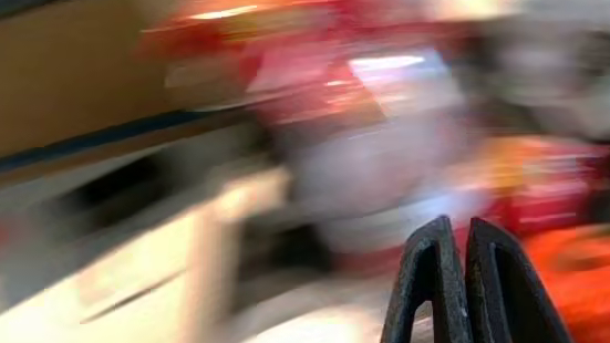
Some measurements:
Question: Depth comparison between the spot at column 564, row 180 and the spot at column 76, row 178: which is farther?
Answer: The spot at column 76, row 178

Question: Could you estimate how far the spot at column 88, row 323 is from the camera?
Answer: 51.2 centimetres

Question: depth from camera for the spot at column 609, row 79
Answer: 46.7 centimetres

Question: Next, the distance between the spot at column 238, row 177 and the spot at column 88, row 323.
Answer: 15.8 centimetres

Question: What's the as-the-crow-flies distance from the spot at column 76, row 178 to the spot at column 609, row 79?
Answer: 43.9 centimetres

